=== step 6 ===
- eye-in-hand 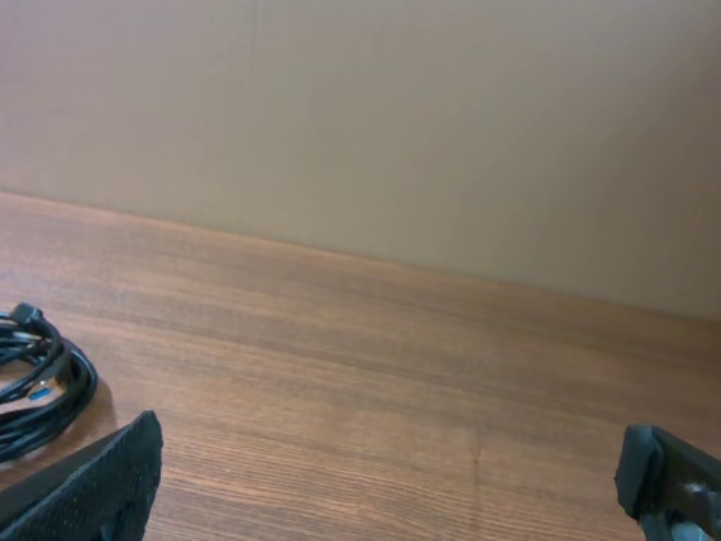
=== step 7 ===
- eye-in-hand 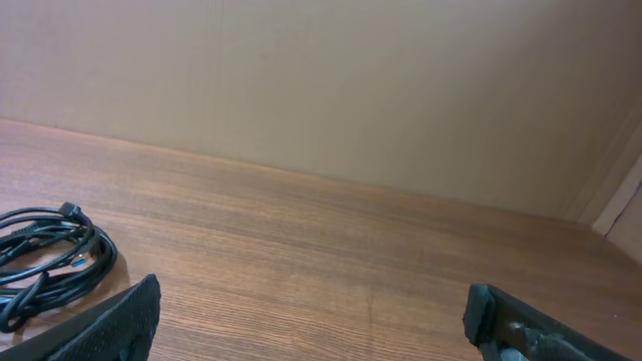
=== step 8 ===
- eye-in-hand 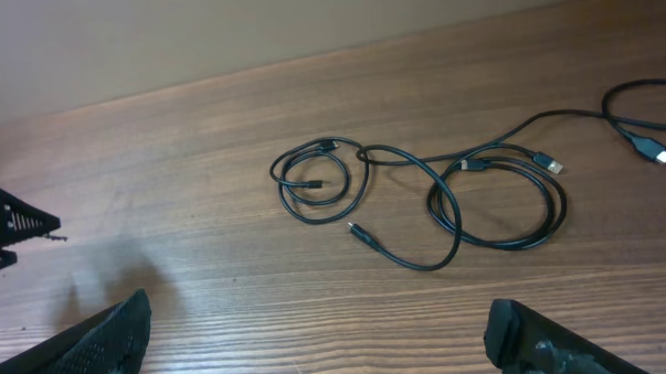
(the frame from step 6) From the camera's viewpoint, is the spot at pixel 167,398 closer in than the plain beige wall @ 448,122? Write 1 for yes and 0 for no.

1

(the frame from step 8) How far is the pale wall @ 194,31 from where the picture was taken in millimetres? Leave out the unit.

669

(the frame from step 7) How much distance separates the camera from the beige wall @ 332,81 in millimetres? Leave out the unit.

569

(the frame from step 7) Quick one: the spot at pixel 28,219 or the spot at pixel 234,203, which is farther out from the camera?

spot at pixel 234,203

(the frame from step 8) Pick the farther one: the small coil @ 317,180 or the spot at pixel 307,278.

small coil @ 317,180

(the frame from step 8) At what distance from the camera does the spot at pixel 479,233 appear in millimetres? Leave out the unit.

407

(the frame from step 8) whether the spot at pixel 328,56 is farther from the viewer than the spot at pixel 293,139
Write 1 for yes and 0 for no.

1

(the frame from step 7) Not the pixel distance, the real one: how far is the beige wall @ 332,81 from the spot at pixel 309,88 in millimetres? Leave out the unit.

43

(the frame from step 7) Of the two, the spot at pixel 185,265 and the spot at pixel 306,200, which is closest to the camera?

spot at pixel 185,265

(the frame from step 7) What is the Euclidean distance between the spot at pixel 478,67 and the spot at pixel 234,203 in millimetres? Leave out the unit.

463

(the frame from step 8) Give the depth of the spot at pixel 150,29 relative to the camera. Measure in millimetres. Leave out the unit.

661

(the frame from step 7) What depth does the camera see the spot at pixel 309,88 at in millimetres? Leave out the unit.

577

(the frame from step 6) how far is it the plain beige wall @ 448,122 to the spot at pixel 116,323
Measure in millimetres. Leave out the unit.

401

